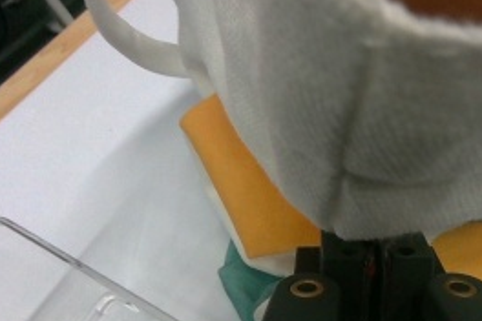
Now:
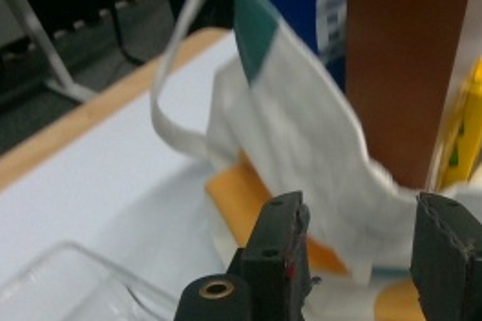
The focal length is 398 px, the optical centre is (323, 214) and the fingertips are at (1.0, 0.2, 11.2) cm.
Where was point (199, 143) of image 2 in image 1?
[175, 55]
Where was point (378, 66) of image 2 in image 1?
out of view
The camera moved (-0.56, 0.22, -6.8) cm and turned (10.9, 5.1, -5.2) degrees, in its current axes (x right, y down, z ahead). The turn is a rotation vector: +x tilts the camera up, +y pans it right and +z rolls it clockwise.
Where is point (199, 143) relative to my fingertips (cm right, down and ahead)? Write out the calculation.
Match in image 1: (175, 55)
Lens distortion: small
Corrected for the turn = (175, 55) rotated by (-10.9, -5.1, 5.2) degrees = (155, 120)
Disparity in x = 155 - 199 = -44 px
Pixels from centre = 155 - 323 = -168 px
Depth = (focal length × move right - pixels from centre × move ahead) / disparity = (398 × (-0.56) - (-168) × (-6.8)) / (-44) = (-222.88 - 1142.4) / (-44) = -1365.28 / (-44) = 31.0 cm
Right of the camera = (x - centre x) × depth / focal length = (199 - 323) × 31.0 / 398 = -9.7 cm
Down from the camera = (y - centre y) × depth / focal length = (143 - 214) × 31.0 / 398 = -5.5 cm
Offset = (right, down, depth) - fingertips = (-9.7, -5.5, 31.0) - (1.0, 0.2, 11.2) = (-10.7, -5.7, 19.8) cm
Is that point where the fingertips would close? no
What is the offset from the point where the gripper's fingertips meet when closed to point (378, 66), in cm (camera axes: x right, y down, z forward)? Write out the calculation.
Match in image 1: out of view, so can't triangulate
Estimated depth ≈ 17.2 cm
Right of the camera = (x - centre x) × depth / focal length = (378 - 323) × 17.2 / 398 = 2.4 cm
Down from the camera = (y - centre y) × depth / focal length = (66 - 214) × 17.2 / 398 = -6.4 cm
Offset = (right, down, depth) - fingertips = (2.4, -6.4, 17.2) - (1.0, 0.2, 11.2) = (1.4, -6.6, 6.0) cm
Is that point where the fingertips would close? no
